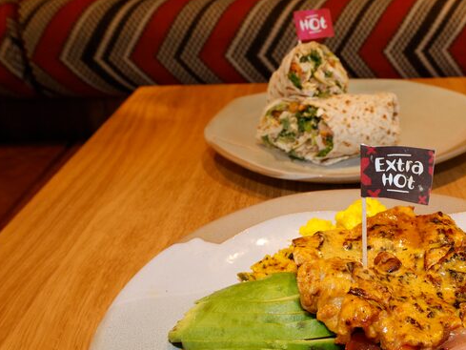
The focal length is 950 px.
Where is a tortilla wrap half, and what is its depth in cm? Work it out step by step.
Location: (329, 125)
Endpoints: (256, 133), (397, 119)
Apparent size = √((397 - 256)² + (133 - 119)²) = 142 px
Actual size ≈ 11.6 cm
Depth = focal length · actual size / apparent size = 950 · 11.6 / 142 = 77.6 cm
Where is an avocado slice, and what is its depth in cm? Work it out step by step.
Location: (254, 334)
Endpoints: (169, 332), (334, 339)
Apparent size = √((334 - 169)² + (339 - 332)²) = 165 px
Actual size ≈ 8.9 cm
Depth = focal length · actual size / apparent size = 950 · 8.9 / 165 = 51.2 cm
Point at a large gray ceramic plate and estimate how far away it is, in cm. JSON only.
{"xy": [415, 122], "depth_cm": 85.0}
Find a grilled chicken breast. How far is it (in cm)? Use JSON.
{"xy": [413, 281], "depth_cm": 53.2}
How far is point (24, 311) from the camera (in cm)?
60.0
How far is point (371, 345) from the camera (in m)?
0.510
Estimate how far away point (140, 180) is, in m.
0.783
